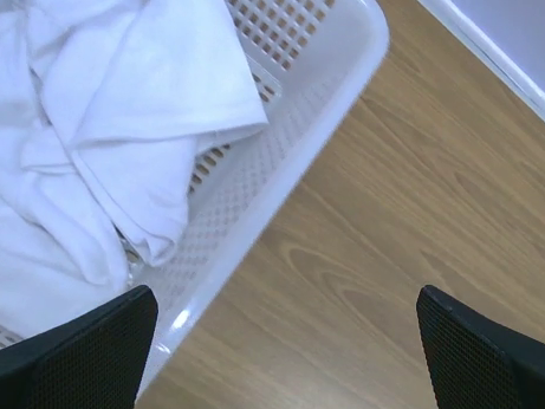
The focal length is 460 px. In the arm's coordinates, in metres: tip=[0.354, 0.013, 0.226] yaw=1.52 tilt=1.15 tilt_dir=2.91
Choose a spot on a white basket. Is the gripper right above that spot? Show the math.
White basket: at (312, 27)
Where the gripper would land: (185, 327)
Error right in the image ≈ 0.074 m
Error up in the image ≈ 0.231 m
Image right, in the arm's axes = (cos(yaw), sin(yaw)) = (cos(1.52), sin(1.52)) = (0.051, 0.999)
Image up, in the arm's axes = (-sin(yaw), cos(yaw)) = (-0.999, 0.051)
Move = error right * image right + error up * image up = 0.074 * (0.051, 0.999) + 0.231 * (-0.999, 0.051) = (-0.227, 0.086) m
Target = tip + move = (0.354, 0.013) + (-0.227, 0.086) = (0.127, 0.099) m
Length of the move = sqrt((-0.227)^2 + 0.086^2) = 0.243 m
Lined up (within 0.02 m)? 0.243 >= 0.02, so no
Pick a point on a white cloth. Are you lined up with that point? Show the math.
White cloth: at (102, 69)
Where the gripper would land: (185, 327)
Error right in the image ≈ -0.074 m
Error up in the image ≈ 0.172 m
Image right, in the arm's axes = (cos(yaw), sin(yaw)) = (cos(1.52), sin(1.52)) = (0.051, 0.999)
Image up, in the arm's axes = (-sin(yaw), cos(yaw)) = (-0.999, 0.051)
Move = error right * image right + error up * image up = -0.074 * (0.051, 0.999) + 0.172 * (-0.999, 0.051) = (-0.176, -0.065) m
Target = tip + move = (0.354, 0.013) + (-0.176, -0.065) = (0.178, -0.052) m
Length of the move = sqrt((-0.176)^2 + (-0.065)^2) = 0.188 m
Lined up (within 0.02 m)? 0.188 >= 0.02, so no
